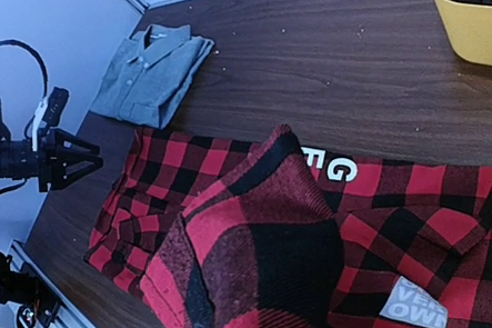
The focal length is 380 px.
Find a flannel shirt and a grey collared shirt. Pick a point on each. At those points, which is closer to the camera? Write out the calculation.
Flannel shirt: at (453, 229), depth: about 29.1 cm
Grey collared shirt: at (154, 66), depth: about 72.8 cm
Comparison: 29.1 < 72.8
Closer: flannel shirt
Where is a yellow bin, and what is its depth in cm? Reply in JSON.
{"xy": [488, 35], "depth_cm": 30.5}
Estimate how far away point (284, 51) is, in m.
0.579
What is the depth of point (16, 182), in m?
0.820
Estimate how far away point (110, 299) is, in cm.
55.4
